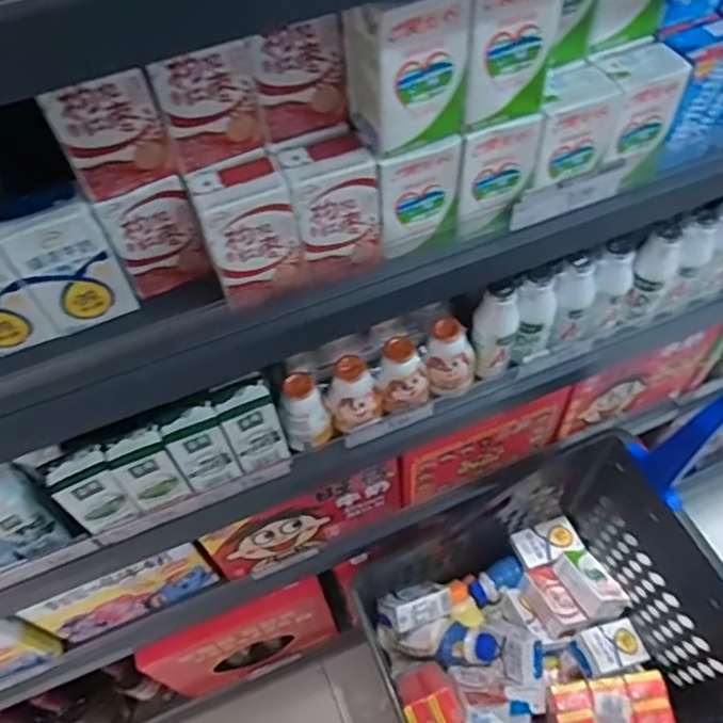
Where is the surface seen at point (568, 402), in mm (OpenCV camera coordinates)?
(296, 59, 946)

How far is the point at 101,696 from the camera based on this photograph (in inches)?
41.80

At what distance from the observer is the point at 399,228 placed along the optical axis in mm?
528

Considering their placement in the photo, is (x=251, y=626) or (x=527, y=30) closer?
(x=527, y=30)

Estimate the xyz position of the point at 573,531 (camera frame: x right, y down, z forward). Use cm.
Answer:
(35.3, 28.4, 110.6)

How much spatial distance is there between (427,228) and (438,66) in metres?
0.13

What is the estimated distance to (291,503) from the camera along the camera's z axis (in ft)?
2.73

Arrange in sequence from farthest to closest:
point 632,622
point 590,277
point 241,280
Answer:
1. point 632,622
2. point 590,277
3. point 241,280

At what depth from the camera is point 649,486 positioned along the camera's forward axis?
0.91 meters

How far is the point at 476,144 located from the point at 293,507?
1.696 feet

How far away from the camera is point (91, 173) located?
1.459ft

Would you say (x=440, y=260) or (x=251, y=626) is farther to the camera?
(x=251, y=626)

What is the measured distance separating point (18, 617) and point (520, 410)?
2.256 feet

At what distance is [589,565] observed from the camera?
41.92 inches

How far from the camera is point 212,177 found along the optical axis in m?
0.47

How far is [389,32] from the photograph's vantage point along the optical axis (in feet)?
1.30

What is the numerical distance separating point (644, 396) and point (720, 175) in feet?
1.61

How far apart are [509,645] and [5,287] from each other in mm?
880

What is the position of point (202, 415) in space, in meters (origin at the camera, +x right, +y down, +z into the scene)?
(-0.156, 0.053, 0.647)

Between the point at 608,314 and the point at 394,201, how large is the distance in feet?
1.23

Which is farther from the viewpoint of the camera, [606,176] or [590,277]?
[590,277]

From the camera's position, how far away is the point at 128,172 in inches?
17.95

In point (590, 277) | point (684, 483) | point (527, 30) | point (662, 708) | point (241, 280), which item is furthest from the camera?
point (684, 483)
